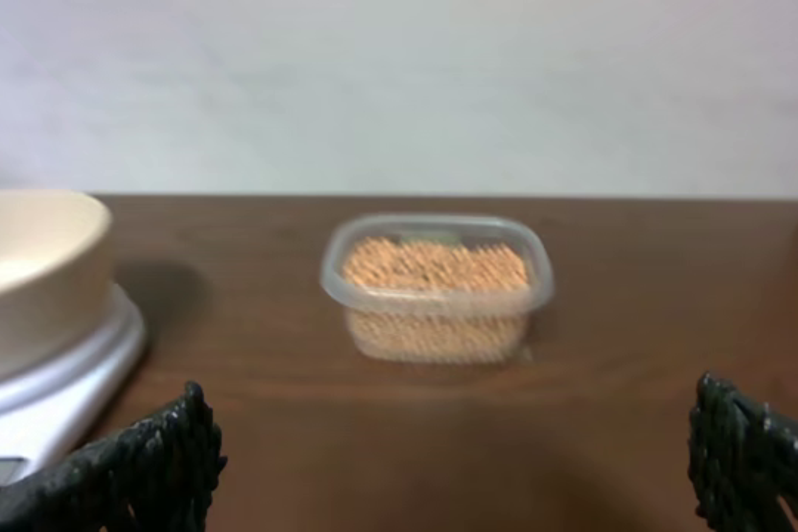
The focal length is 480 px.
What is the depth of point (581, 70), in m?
0.554
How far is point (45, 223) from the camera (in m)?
0.343
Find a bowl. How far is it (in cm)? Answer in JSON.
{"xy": [16, 308], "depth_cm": 24.8}
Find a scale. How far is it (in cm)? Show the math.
Position in the image: (40, 407)
Opposite edges: (34, 368), (83, 434)
Span in the image = √((83 - 34)² + (434 - 368)²) = 82 px
Actual span ≈ 4.8 cm
Depth = focal length · actual span / span in the image = 480 · 4.8 / 82 = 28.1 cm
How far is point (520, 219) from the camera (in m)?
0.560
